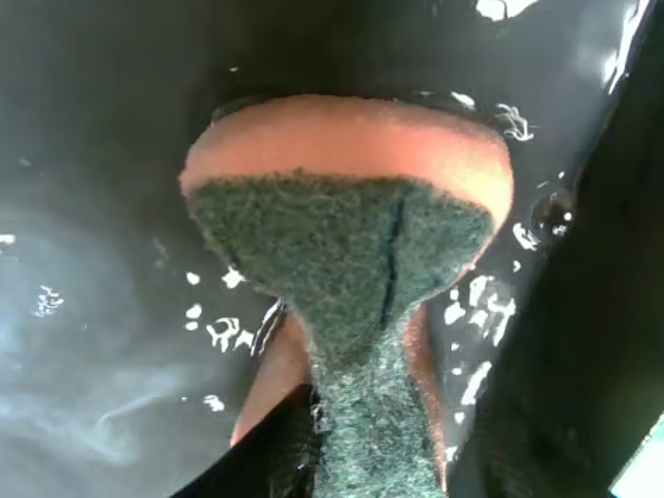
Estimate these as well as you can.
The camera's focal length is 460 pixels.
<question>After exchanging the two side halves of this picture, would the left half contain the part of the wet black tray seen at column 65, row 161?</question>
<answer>No</answer>
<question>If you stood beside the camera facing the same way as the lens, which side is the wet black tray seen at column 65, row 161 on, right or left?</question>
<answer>Left</answer>
